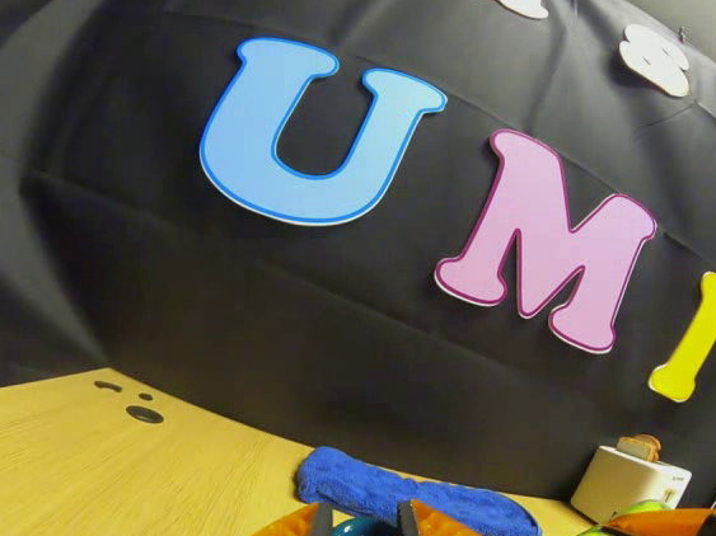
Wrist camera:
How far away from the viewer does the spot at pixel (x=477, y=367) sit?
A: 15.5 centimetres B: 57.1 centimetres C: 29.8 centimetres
B
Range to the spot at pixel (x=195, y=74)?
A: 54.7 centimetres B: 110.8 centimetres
A
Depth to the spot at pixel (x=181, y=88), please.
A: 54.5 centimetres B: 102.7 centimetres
A
